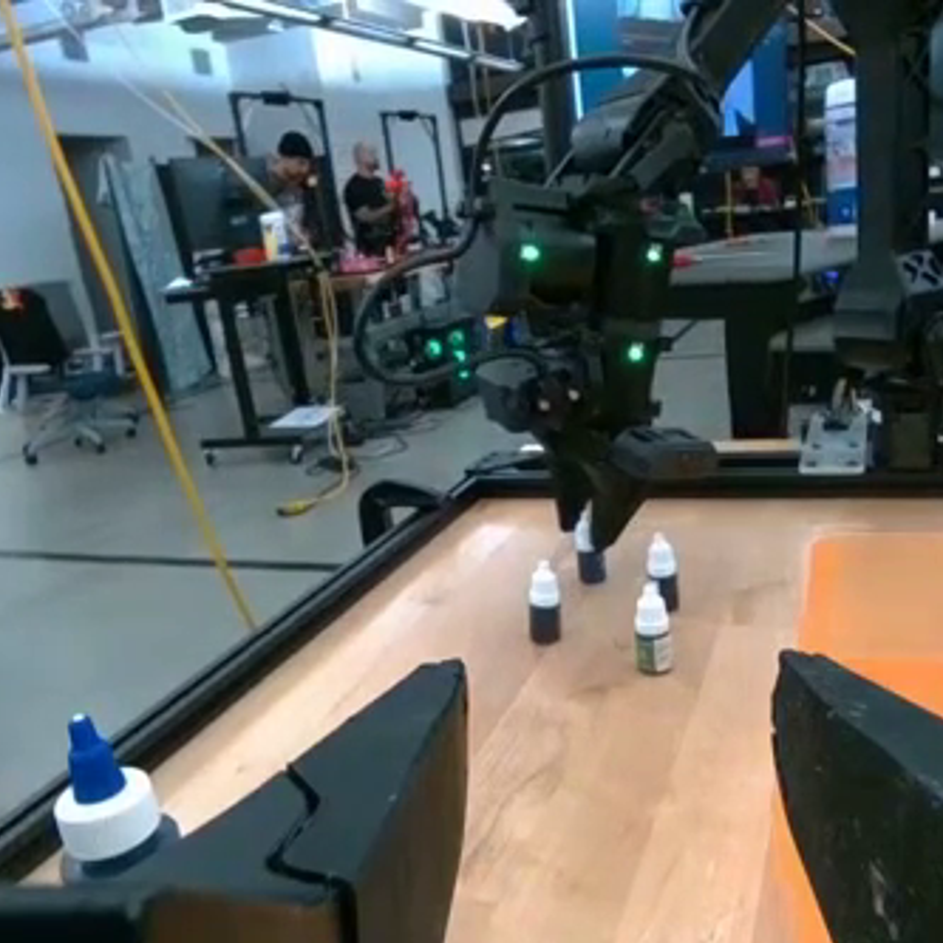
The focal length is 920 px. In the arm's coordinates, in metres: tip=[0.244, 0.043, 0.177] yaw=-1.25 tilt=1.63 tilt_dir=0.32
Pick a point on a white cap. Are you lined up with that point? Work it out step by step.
White cap: pixel (542, 590)
Where the gripper would land if lowered straight down: below the image
Gap right in the image ≈ -0.020 m
Gap up in the image ≈ 0.407 m
Image right, in the arm's axes = (cos(yaw), sin(yaw)) = (cos(-1.25), sin(-1.25)) = (0.315, -0.949)
Image up, in the arm's axes = (-sin(yaw), cos(yaw)) = (0.949, 0.315)
Move = gap right × image right + gap up × image up = -0.020 × (0.315, -0.949) + 0.407 × (0.949, 0.315) = (0.380, 0.147) m
New position = tip + move = (0.244, 0.043) + (0.380, 0.147) = (0.624, 0.190) m
Distance to move = √(0.380² + 0.147²) = 0.407 m
Lined up (within 0.02 m)? 0.407 ≥ 0.02, so no
